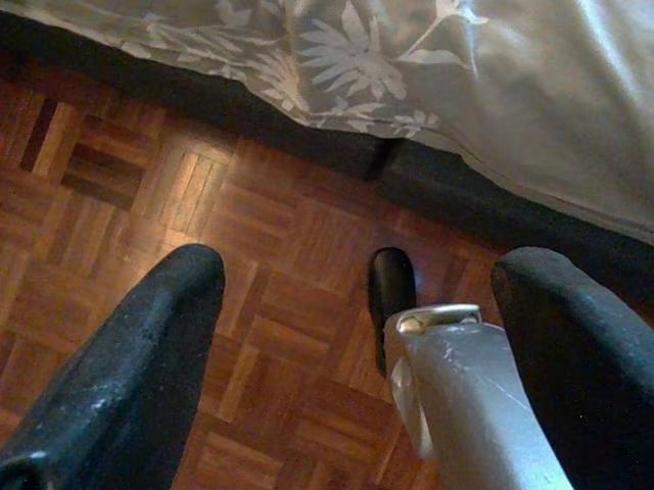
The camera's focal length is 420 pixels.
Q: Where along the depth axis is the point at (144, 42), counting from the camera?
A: 36.8 centimeters
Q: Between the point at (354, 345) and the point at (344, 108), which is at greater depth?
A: the point at (354, 345)
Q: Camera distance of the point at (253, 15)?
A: 26.9 centimeters
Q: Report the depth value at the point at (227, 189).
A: 67.6 centimeters
